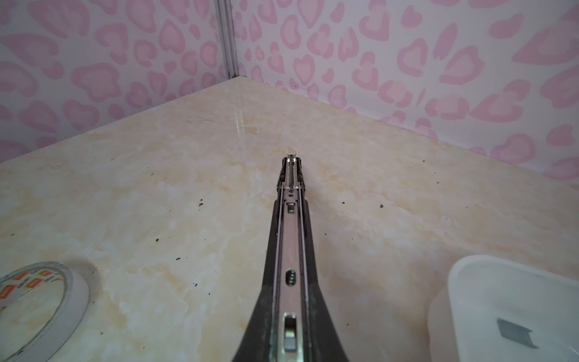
Question: how much behind the surface at column 87, row 302 is the surface at column 90, row 78
(A) 26.0 centimeters
(B) 12.2 centimeters
Answer: A

